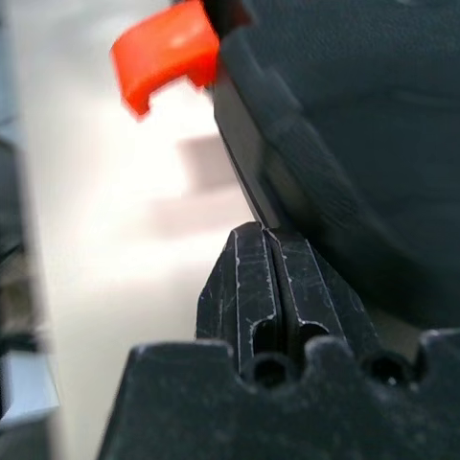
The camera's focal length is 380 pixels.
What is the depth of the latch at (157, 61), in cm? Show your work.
True size ≈ 3.6 cm
Edges: (118, 80), (216, 33)
Size in the image = sqrt((216 - 118)^2 + (80 - 33)^2) = 109 px
Distance = focal length * true size / size in the image = 380 * 3.6 / 109 = 12.6 cm
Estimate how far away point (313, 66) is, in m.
0.104
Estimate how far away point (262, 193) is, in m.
0.112
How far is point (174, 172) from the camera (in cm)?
16.8
